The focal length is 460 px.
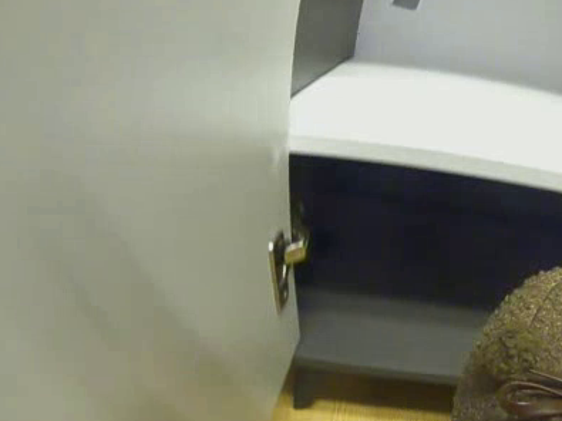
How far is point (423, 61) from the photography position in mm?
644

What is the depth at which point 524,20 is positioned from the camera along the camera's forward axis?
0.550 m

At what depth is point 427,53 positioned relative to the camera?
634mm

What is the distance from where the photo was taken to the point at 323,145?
0.433 m

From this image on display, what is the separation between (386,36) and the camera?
64.1 centimetres

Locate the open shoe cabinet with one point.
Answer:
(545,138)

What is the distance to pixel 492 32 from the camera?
57.8 cm
